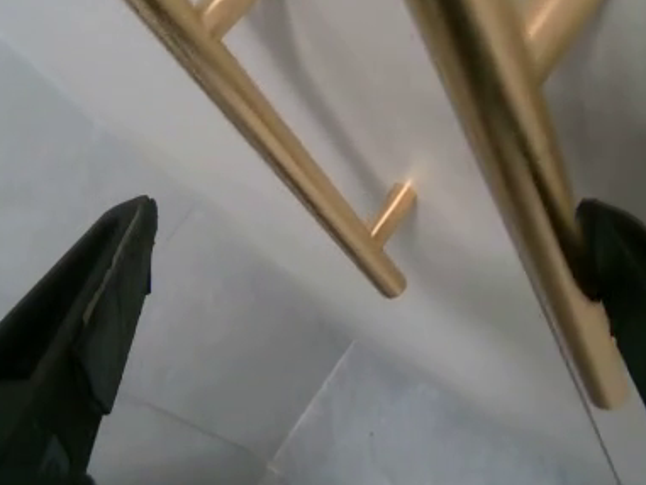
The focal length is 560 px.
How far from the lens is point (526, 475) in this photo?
67.6 cm

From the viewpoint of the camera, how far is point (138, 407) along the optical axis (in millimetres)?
652

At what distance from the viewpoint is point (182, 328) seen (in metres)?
0.646

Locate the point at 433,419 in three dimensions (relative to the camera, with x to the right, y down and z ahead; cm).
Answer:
(15.2, 24.3, 76.5)

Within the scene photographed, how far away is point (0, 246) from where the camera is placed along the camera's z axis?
0.501 meters

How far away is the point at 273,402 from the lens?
2.652 ft

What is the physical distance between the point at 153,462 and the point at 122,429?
0.082 meters

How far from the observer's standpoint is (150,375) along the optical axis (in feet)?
2.108

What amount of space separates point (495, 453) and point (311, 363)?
27.9 centimetres

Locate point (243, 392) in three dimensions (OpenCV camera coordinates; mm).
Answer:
(-109, 205, 765)

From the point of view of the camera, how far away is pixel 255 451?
0.820 m

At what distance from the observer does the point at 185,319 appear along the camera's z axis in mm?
646

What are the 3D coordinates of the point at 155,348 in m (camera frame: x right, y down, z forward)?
(-0.190, 0.120, 0.634)

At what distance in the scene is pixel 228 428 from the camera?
30.29 inches
